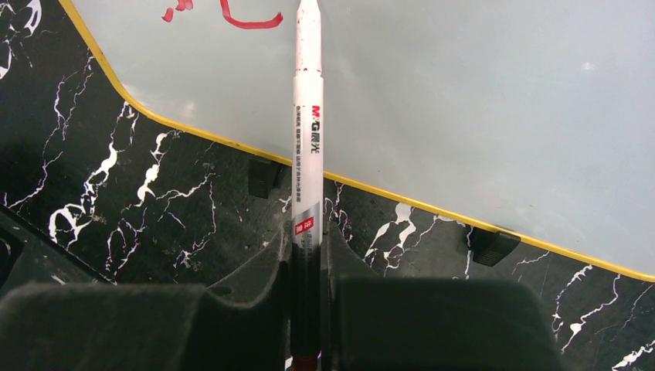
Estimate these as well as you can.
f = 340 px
The white red-ink marker at <307, 116> appears at a camera distance of 11 centimetres.
The depth of point <329, 24> is 12 centimetres.
The depth of point <134, 214> is 25 centimetres.
Straight-line distance, the white red-ink marker at <307, 116> to point <113, 115>: 20 centimetres.
